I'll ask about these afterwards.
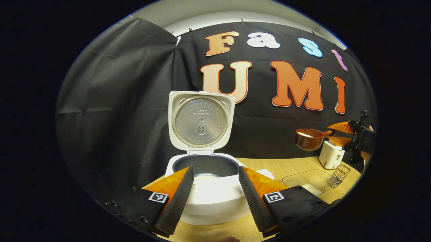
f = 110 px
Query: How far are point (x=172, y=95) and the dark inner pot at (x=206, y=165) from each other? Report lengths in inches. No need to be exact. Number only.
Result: 13
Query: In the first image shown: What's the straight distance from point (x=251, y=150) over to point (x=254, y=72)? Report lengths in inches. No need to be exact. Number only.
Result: 22
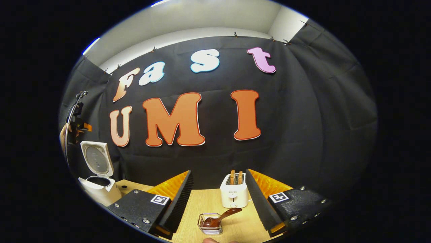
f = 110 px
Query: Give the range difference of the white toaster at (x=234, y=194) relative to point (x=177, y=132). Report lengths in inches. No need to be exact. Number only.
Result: -7
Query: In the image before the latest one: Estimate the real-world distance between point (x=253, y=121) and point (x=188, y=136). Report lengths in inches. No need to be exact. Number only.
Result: 15
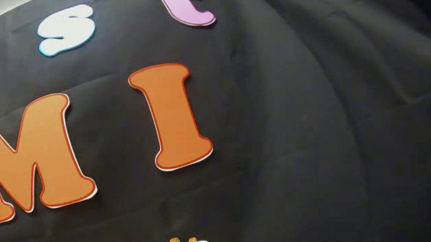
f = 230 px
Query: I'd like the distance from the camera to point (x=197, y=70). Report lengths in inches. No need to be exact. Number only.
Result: 24
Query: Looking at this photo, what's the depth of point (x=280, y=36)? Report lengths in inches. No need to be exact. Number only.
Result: 31
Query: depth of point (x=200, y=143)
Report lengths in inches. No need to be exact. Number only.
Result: 21
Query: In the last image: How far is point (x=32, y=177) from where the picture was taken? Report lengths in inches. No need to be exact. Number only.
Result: 14
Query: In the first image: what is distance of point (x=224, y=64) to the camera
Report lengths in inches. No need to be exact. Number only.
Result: 24
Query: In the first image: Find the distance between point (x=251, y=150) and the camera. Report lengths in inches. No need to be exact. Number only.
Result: 25
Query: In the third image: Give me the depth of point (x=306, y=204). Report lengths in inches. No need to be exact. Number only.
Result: 23
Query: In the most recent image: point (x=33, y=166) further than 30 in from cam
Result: no
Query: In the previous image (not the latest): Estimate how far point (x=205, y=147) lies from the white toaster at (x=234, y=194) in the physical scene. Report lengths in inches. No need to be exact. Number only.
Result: 12
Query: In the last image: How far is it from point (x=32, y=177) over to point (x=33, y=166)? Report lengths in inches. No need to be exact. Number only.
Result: 1
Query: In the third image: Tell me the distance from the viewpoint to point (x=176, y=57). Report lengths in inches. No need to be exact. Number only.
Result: 24
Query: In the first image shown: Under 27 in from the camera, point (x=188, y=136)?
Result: yes
